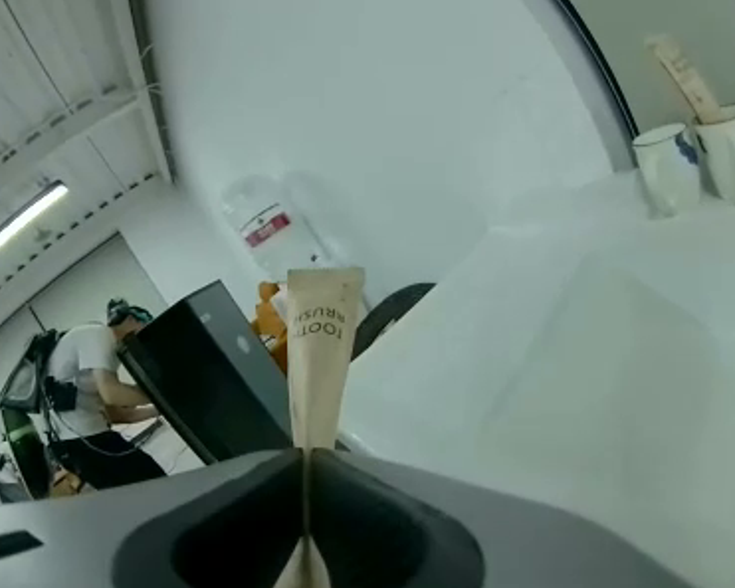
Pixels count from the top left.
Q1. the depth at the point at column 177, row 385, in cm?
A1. 80.2 centimetres

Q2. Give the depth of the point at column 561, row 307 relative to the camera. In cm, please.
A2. 32.5 centimetres

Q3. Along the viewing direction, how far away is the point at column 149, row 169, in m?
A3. 3.110 metres

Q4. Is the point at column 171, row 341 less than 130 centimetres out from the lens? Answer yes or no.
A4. Yes

